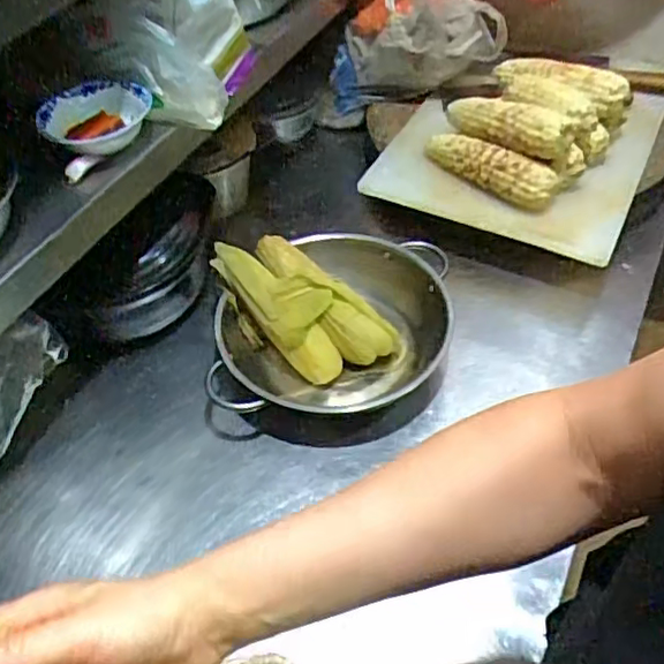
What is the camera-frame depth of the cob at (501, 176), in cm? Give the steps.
Edge pixels: (426, 143), (554, 197)
Physical size parallel to the image plane: about 18.4 cm
Size in pixels = sqrt((554 - 426)^2 + (197 - 143)^2) = 139 px
Focal length: about 690 px
Depth = focal length * physical size / size in pixels = 690 * 18.4 / 139 = 91.3 cm
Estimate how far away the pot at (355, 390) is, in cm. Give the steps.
Edge pixels: (213, 323), (453, 323)
Physical size parallel to the image plane: about 28.7 cm
Size in pixels = 453 - 213 = 240 px
Depth = focal length * physical size / size in pixels = 690 * 28.7 / 240 = 82.5 cm
